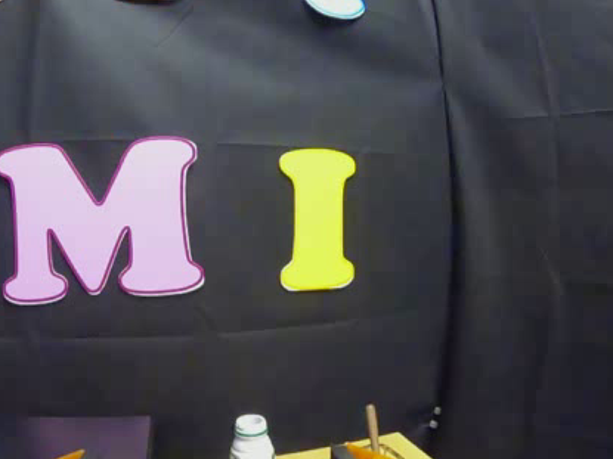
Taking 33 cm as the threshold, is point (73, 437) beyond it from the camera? Yes.
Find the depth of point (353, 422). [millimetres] 1020 mm.
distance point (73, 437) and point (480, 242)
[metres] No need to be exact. 0.93 m.
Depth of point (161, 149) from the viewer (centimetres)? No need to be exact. 87 cm.
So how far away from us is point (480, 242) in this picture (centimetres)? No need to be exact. 107 cm.
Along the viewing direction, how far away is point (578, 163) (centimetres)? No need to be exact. 87 cm.
